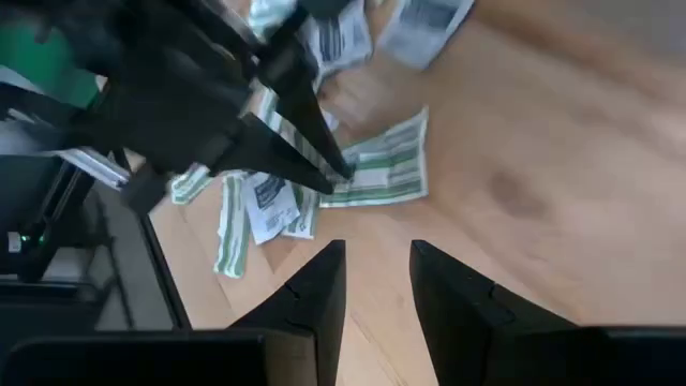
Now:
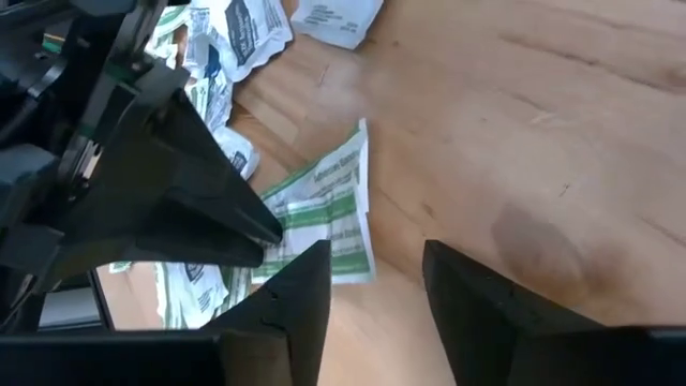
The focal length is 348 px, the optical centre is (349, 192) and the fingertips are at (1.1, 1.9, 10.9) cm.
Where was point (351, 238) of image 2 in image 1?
[408, 173]
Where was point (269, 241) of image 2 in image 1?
[338, 180]
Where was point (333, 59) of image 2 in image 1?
[402, 71]
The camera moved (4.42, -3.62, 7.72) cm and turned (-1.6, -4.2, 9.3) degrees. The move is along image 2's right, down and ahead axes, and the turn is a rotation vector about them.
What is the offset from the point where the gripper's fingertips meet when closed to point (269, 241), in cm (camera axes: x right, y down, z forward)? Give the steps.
In image 1: (338, 180)
Lens distortion: small
With the camera's turn undone = (338, 180) rotated by (1.6, 4.2, -9.3) degrees = (361, 170)
Disparity in x = 361 − 269 = 92 px
Pixels from centre = 361 − 349 = 12 px
Depth = (focal length × move right − pixels from centre × move ahead) ÷ disparity = (348 × 4.42 − 12 × 7.72) ÷ 92 = (1538.16 − 92.64) ÷ 92 = 1445.52 ÷ 92 = 15.7 cm
Right of the camera = (x − centre x) × depth ÷ focal length = (269 − 349) × 15.7 ÷ 348 = -3.6 cm
Down from the camera = (y − centre y) × depth ÷ focal length = (241 − 192) × 15.7 ÷ 348 = 2.2 cm
Offset = (right, down, depth) − fingertips = (-3.6, 2.2, 15.7) − (1.1, 1.9, 10.9) = (-4.7, 0.3, 4.8) cm
Would closing now pinch that exact spot? no
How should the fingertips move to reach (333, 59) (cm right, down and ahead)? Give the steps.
In image 1: (402, 71)
Lens distortion: small
With the camera's turn undone = (402, 71) rotated by (1.6, 4.2, -9.3) degrees = (407, 49)
Disparity in x = 407 − 333 = 74 px
Pixels from centre = 407 − 349 = 58 px
Depth = (focal length × move right − pixels from centre × move ahead) ÷ disparity = (348 × 4.42 − 58 × 7.72) ÷ 74 = (1538.16 − 447.76) ÷ 74 = 1090.4 ÷ 74 = 14.7 cm
Right of the camera = (x − centre x) × depth ÷ focal length = (333 − 349) × 14.7 ÷ 348 = -0.7 cm
Down from the camera = (y − centre y) × depth ÷ focal length = (59 − 192) × 14.7 ÷ 348 = -5.6 cm
Offset = (right, down, depth) − fingertips = (-0.7, -5.6, 14.7) − (1.1, 1.9, 10.9) = (-1.8, -7.5, 3.8) cm
Would closing now pinch that exact spot? no
